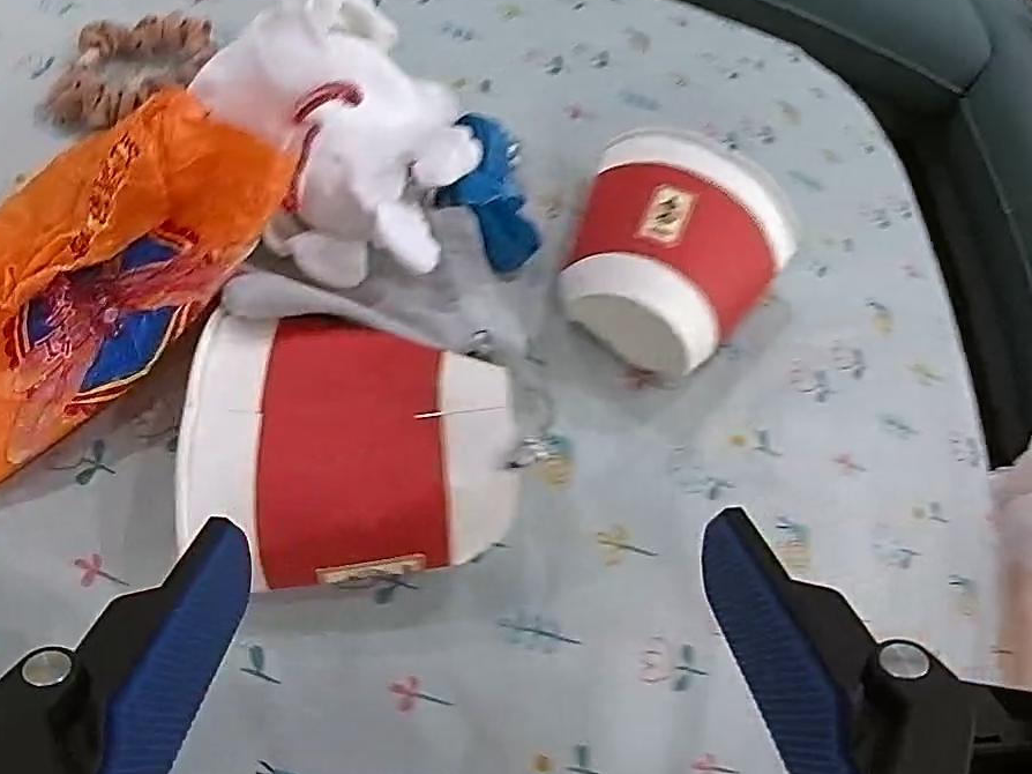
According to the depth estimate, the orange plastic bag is 21cm from the camera.
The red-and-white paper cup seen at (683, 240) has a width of 8cm.
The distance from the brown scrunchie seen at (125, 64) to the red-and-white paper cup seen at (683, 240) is 25cm.
